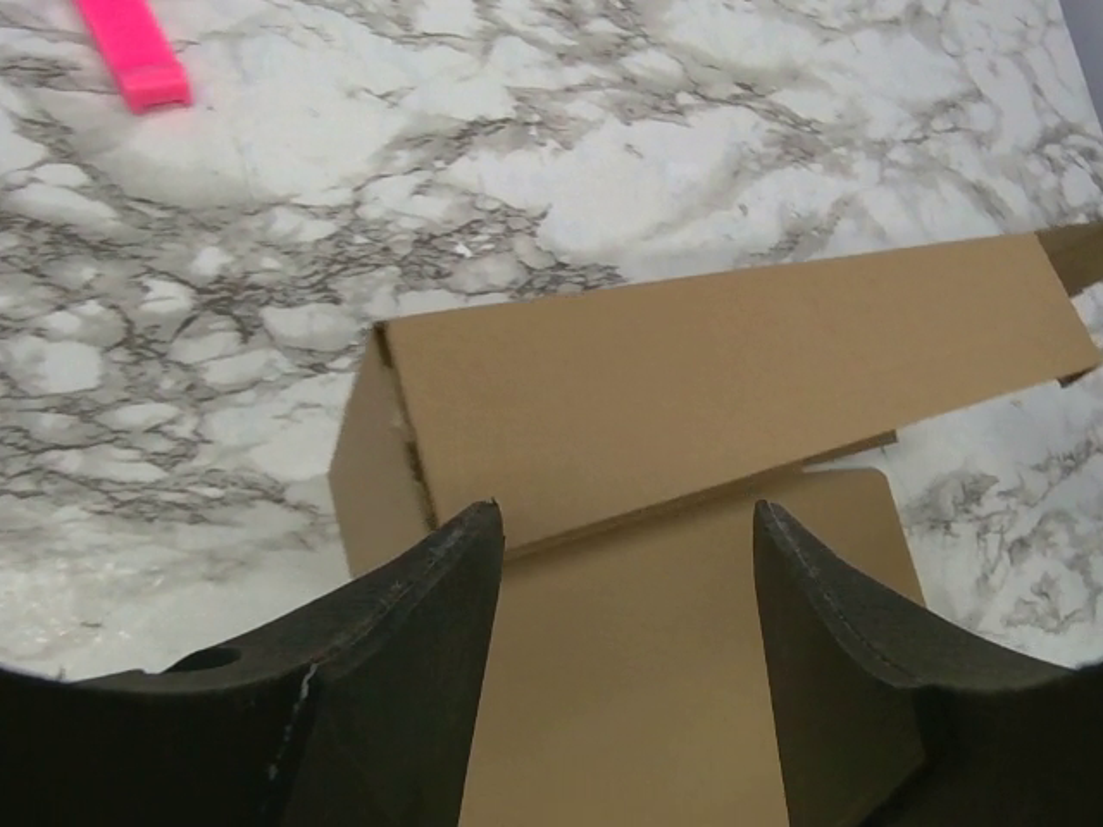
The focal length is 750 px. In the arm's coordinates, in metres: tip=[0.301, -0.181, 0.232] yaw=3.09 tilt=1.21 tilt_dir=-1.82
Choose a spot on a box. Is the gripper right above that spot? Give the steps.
Box: pixel (626, 409)
Where the gripper would land: (565, 536)
Offset right in the image ≈ 0.015 m
Offset up in the image ≈ 0.034 m
Image right, in the arm's axes = (cos(yaw), sin(yaw)) = (cos(3.09), sin(3.09)) = (-0.999, 0.052)
Image up, in the arm's axes = (-sin(yaw), cos(yaw)) = (-0.052, -0.999)
Move = offset right × image right + offset up × image up = 0.015 × (-0.999, 0.052) + 0.034 × (-0.052, -0.999) = (-0.017, -0.033) m
New position = tip + move = (0.301, -0.181) + (-0.017, -0.033) = (0.284, -0.214) m
Distance to move = √((-0.017)² + (-0.033)²) = 0.037 m
Lined up (within 0.02 m)? 0.037 ≥ 0.02, so no
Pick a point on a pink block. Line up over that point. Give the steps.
Pink block: pixel (150, 76)
Where the gripper would land: (565, 536)
Offset right in the image ≈ -0.132 m
Offset up in the image ≈ 0.205 m
Image right, in the arm's axes = (cos(yaw), sin(yaw)) = (cos(3.09), sin(3.09)) = (-0.999, 0.052)
Image up, in the arm's axes = (-sin(yaw), cos(yaw)) = (-0.052, -0.999)
Move = offset right × image right + offset up × image up = -0.132 × (-0.999, 0.052) + 0.205 × (-0.052, -0.999) = (0.121, -0.212) m
New position = tip + move = (0.301, -0.181) + (0.121, -0.212) = (0.422, -0.393) m
Distance to move = √(0.121² + (-0.212)²) = 0.244 m
Already lined up (within 0.02 m)? 0.244 ≥ 0.02, so no
